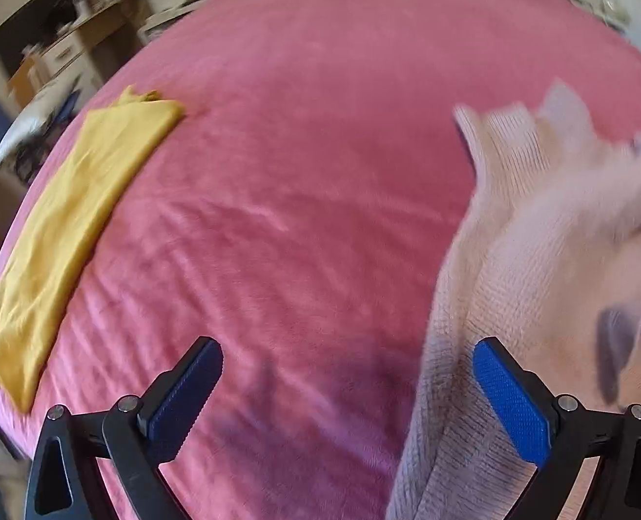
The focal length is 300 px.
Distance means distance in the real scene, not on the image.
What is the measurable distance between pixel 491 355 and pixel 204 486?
17.1cm

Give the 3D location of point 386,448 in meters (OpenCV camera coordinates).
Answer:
(0.032, 0.097, 0.130)

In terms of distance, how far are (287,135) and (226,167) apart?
6.0cm

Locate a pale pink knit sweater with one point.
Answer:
(557, 262)

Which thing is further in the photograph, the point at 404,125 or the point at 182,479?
the point at 404,125

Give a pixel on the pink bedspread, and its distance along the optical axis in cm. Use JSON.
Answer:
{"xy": [298, 164], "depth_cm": 22.6}

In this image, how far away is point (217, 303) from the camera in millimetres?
184

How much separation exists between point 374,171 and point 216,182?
129 mm

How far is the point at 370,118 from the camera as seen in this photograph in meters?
0.242

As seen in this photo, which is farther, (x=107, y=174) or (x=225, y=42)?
(x=225, y=42)

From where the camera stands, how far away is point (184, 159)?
255 mm

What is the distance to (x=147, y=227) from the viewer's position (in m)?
0.227

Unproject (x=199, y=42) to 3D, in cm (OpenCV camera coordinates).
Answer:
(-26.7, -45.2, 47.0)

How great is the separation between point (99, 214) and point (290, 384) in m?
0.243

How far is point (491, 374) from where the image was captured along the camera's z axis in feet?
0.285

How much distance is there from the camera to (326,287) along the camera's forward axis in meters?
0.178

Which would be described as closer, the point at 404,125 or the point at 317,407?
the point at 317,407

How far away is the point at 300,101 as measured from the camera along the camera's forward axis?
0.270m

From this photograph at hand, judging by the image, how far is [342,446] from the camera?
0.134 meters

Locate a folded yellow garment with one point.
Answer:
(64,233)
